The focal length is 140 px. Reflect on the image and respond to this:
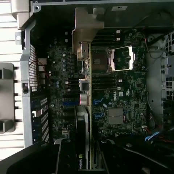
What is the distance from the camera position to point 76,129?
13.4 centimetres

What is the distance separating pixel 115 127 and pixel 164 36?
0.308 m

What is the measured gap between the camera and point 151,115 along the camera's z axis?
42.7cm

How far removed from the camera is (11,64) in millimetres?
406

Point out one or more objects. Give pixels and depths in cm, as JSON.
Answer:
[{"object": "gpu", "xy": [83, 119], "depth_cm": 13.5}, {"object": "open CPU socket", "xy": [121, 58], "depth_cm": 42.0}, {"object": "motherboard", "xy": [119, 101], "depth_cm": 42.1}]

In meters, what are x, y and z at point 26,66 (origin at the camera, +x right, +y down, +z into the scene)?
(-0.110, -0.038, 0.250)

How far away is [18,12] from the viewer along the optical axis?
0.251 m

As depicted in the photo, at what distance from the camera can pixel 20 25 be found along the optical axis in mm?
253

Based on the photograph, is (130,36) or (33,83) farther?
(130,36)

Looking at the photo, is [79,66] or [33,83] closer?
[33,83]

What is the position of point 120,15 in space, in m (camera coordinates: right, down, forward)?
(0.078, -0.167, 0.342)

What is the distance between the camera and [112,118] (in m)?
0.416

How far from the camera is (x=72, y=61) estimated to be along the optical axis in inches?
15.79

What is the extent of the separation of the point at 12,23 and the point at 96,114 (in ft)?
1.204

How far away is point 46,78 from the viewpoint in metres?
0.394

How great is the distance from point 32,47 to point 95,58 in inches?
6.78

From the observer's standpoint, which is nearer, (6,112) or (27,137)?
(27,137)

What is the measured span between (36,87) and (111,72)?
212mm
